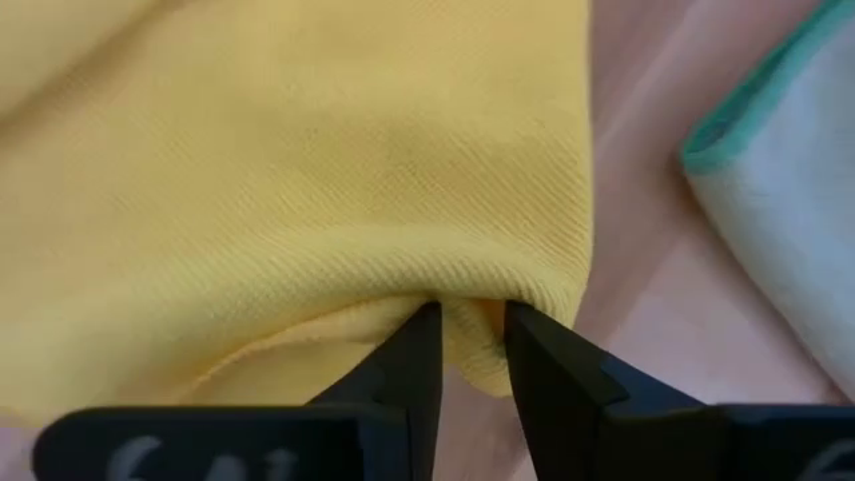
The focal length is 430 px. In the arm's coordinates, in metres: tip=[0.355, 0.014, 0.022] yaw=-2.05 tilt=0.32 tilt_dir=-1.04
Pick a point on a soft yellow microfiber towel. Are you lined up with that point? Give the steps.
Soft yellow microfiber towel: at (295, 166)
Where the gripper would land: (471, 320)
Gap right in the picture ~ -0.044 m
Gap up in the picture ~ 0.039 m
Picture right, in the arm's axes = (cos(yaw), sin(yaw)) = (cos(-2.05), sin(-2.05)) = (-0.461, -0.887)
Picture up, in the arm's axes = (-sin(yaw), cos(yaw)) = (0.887, -0.461)
Move = gap right * picture right + gap up * picture up = -0.044 * (-0.461, -0.887) + 0.039 * (0.887, -0.461) = (0.055, 0.021) m
Target = tip + move = (0.355, 0.014) + (0.055, 0.021) = (0.410, 0.035) m
Distance to move = sqrt(0.055**2 + 0.021**2) = 0.059 m
Lined up (within 0.02 m)? 0.059 >= 0.02, so no
